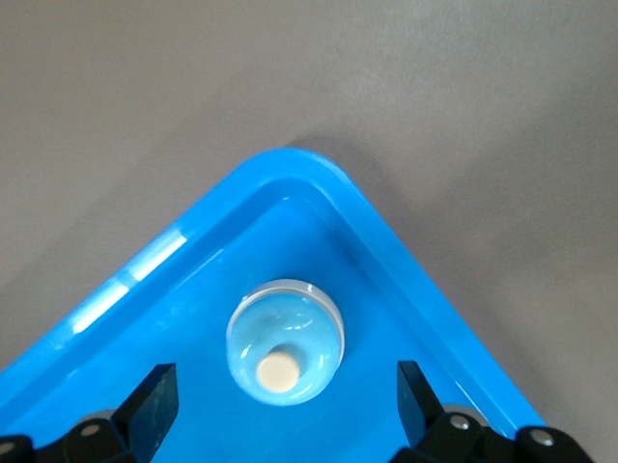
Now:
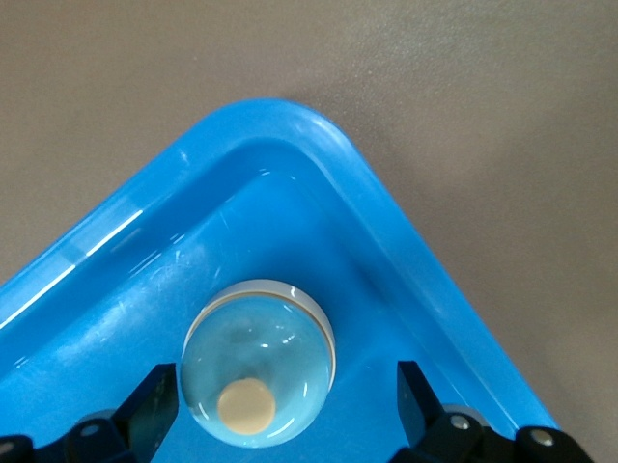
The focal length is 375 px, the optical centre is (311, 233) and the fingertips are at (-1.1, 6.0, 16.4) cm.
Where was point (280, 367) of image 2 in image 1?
[301, 344]
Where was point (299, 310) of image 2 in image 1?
[314, 301]
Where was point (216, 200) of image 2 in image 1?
[247, 221]
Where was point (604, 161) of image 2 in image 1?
[552, 180]
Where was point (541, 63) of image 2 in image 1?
[498, 106]
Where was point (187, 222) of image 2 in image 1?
[225, 239]
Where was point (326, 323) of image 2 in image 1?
[336, 310]
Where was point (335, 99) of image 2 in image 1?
[338, 139]
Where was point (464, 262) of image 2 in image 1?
[444, 262]
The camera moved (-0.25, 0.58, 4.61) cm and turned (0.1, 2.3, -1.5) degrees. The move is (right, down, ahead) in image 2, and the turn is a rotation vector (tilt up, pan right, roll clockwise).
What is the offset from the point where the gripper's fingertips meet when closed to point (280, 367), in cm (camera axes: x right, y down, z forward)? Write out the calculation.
Match in image 1: (301, 344)
Lens distortion: small
Corrected for the turn = (301, 344) rotated by (-0.1, -2.3, 1.5) degrees = (283, 344)
Parallax in y = 344 - 367 = -23 px
Pixels from centre = 344 - 233 = 111 px
Depth = (focal length * move down - pixels from centre * move ahead) / parallax = (375 * 0.58 - 111 * 4.61) / (-23) = (217.5 - 511.71) / (-23) = -294.21 / (-23) = 12.8 cm
Right of the camera = (x - centre x) * depth / focal length = (280 - 311) * 12.8 / 375 = -1.1 cm
Down from the camera = (y - centre y) * depth / focal length = (367 - 233) * 12.8 / 375 = 4.6 cm
Offset = (right, down, depth) - fingertips = (-1.1, 4.6, 12.8) - (-1.1, 6.0, 16.4) = (0.0, -1.4, -3.6) cm
Between the fingers? maybe
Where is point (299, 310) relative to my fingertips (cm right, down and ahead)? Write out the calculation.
Match in image 1: (314, 301)
Lens distortion: small
Corrected for the turn = (314, 301) rotated by (-0.1, -2.3, 1.5) degrees = (297, 302)
Parallax in y = 302 - 310 = -8 px, too small to triangulate
Estimated depth: about 14.6 cm
Right of the camera = (x - centre x) * depth / focal length = (299 - 311) * 14.6 / 375 = -0.5 cm
Down from the camera = (y - centre y) * depth / focal length = (310 - 233) * 14.6 / 375 = 3.0 cm
Offset = (right, down, depth) - fingertips = (-0.5, 3.0, 14.6) - (-1.1, 6.0, 16.4) = (0.6, -3.0, -1.8) cm
Between the fingers? no
